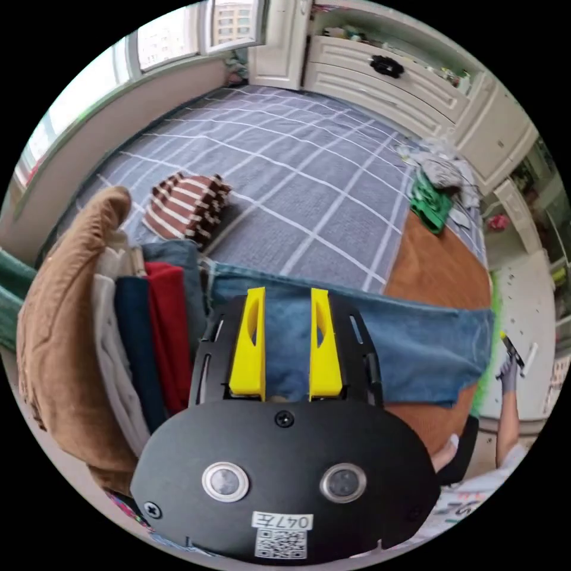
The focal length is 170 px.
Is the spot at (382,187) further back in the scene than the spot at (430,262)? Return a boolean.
true
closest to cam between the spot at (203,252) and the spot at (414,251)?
the spot at (203,252)
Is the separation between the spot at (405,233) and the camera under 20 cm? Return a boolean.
false
